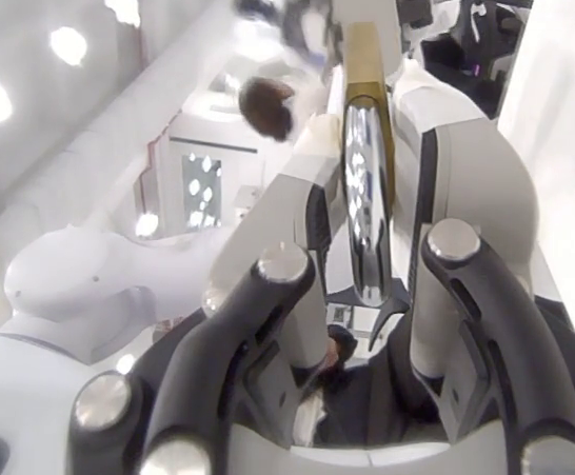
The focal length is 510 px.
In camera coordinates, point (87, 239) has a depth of 53.0 cm.
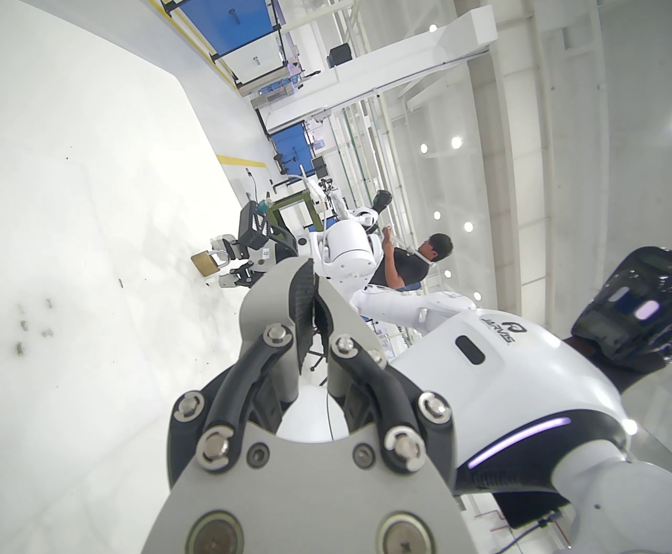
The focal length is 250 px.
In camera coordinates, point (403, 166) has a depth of 542.7 cm.
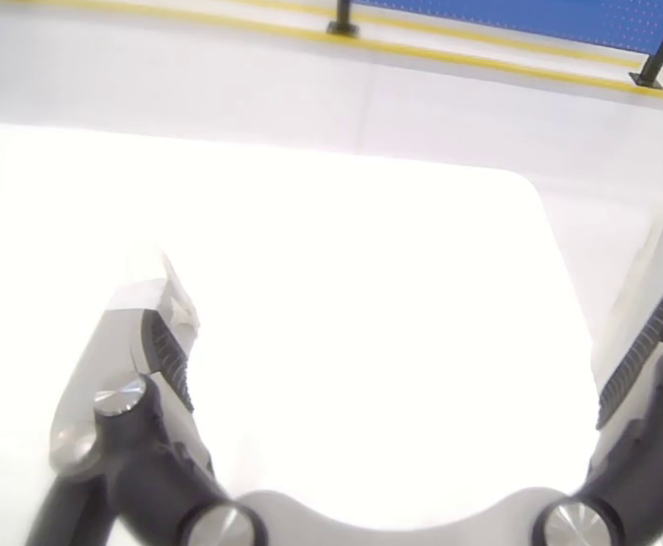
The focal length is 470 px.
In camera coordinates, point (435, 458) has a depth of 27.2 cm.
